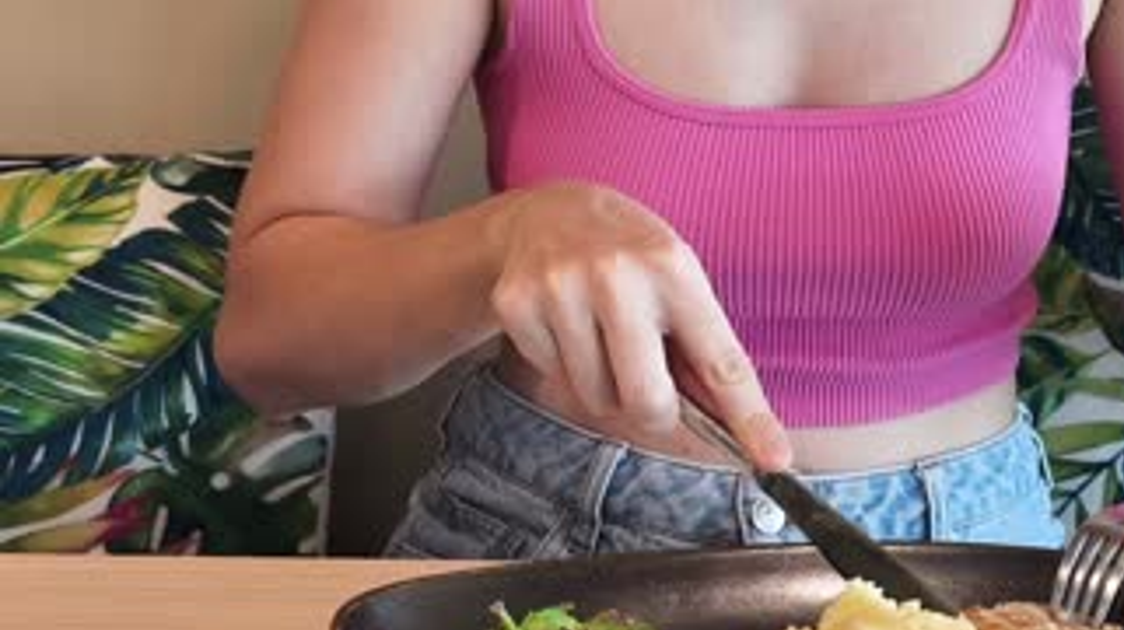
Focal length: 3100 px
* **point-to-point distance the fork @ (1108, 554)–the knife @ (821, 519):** 112 millimeters.
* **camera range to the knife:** 1156 millimeters.
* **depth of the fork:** 1178 millimeters.
